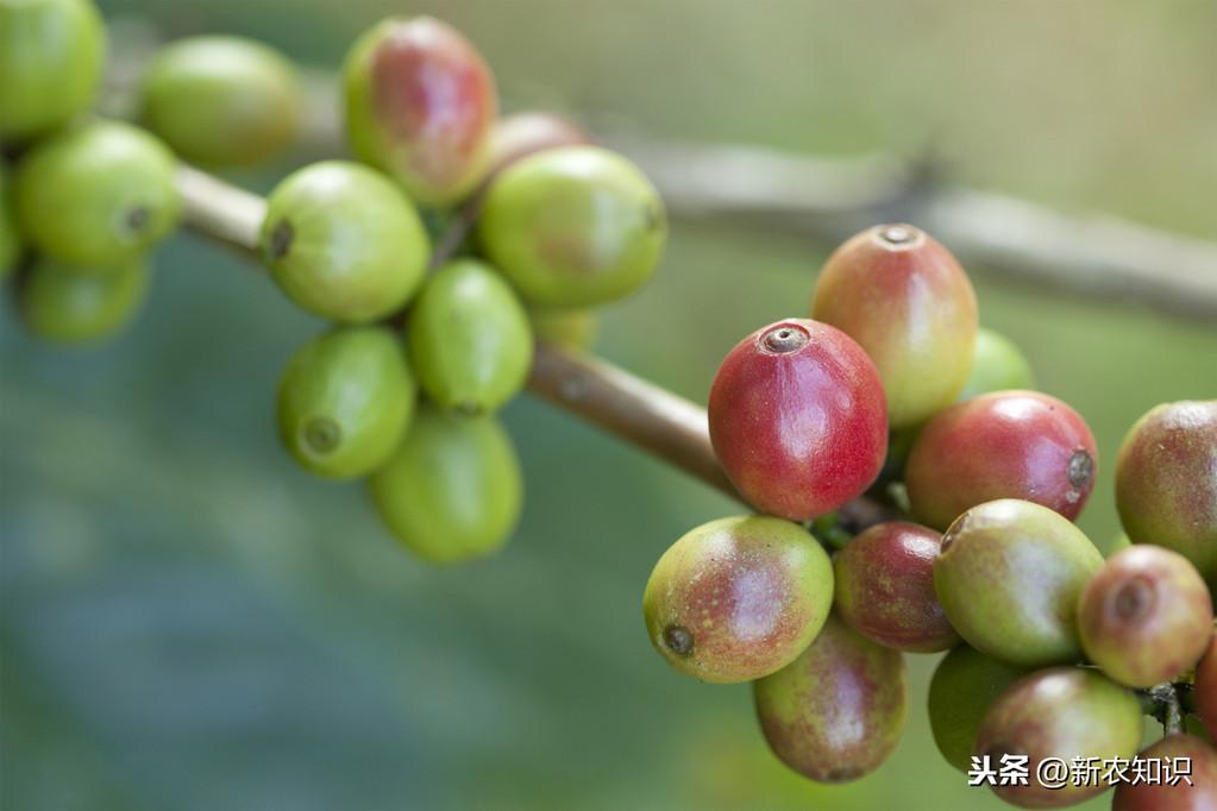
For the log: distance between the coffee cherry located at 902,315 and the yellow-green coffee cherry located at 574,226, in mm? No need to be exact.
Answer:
~32mm
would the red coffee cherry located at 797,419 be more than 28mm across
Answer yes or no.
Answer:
No
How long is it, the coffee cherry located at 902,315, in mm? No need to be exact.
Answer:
~15mm
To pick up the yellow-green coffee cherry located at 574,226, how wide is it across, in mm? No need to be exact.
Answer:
~14mm
